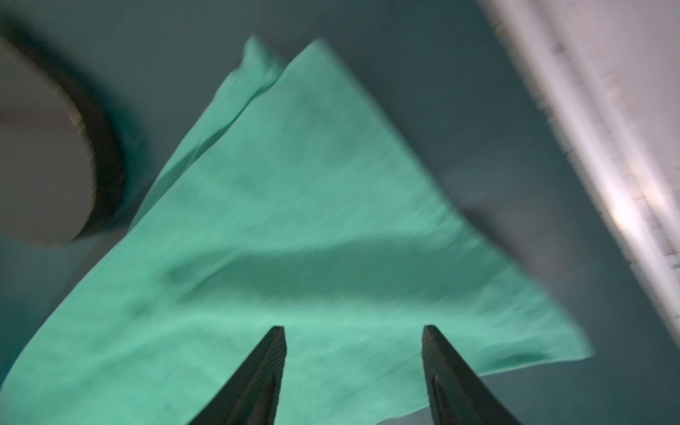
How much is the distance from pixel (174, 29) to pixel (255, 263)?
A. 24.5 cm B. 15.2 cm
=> B
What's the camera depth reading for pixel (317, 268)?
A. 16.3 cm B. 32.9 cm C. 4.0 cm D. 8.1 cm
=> A
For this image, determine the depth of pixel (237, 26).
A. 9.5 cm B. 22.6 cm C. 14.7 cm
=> C
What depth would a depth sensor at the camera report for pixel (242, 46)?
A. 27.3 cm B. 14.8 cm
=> B
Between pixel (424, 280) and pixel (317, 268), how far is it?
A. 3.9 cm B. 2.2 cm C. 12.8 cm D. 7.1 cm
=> D
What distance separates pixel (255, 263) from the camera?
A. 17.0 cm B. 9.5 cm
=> A
